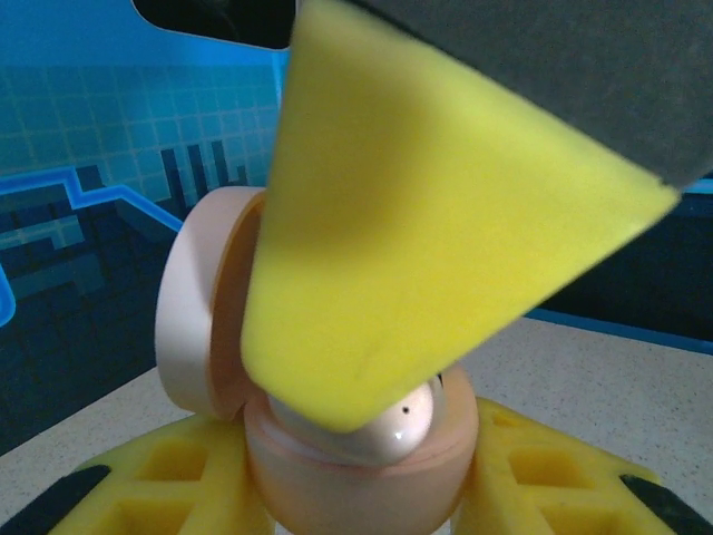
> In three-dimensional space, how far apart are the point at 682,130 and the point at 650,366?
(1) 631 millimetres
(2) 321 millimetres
1
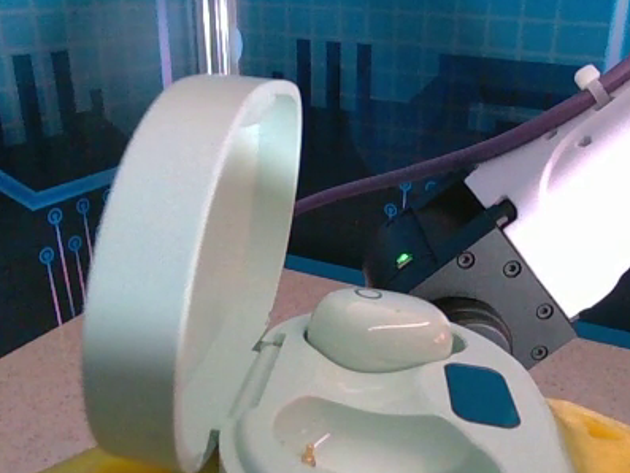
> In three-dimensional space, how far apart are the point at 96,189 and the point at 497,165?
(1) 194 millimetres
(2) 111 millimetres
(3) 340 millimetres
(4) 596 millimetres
4
